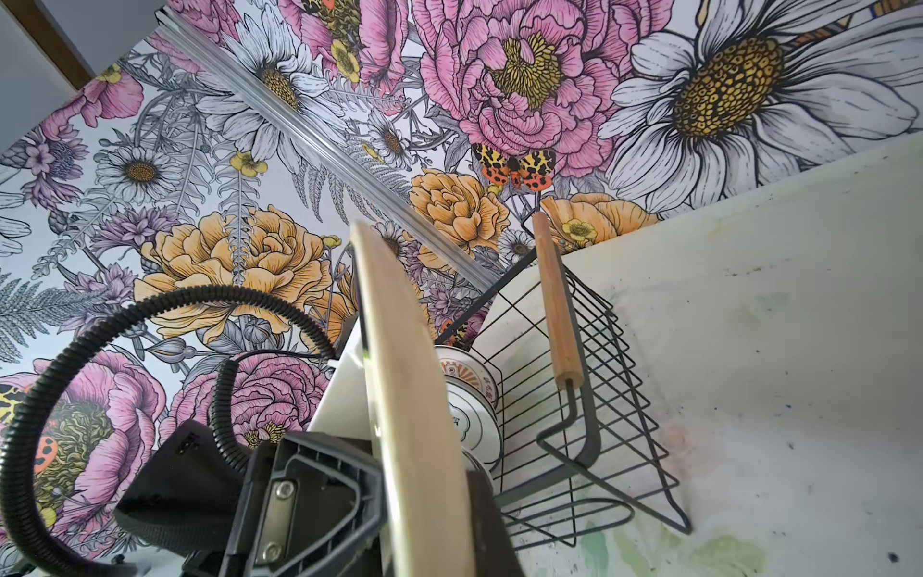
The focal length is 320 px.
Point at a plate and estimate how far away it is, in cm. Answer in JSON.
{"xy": [469, 407], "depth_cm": 48.7}
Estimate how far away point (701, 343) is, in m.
0.353
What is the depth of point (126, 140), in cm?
64.7
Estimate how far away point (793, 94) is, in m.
0.326
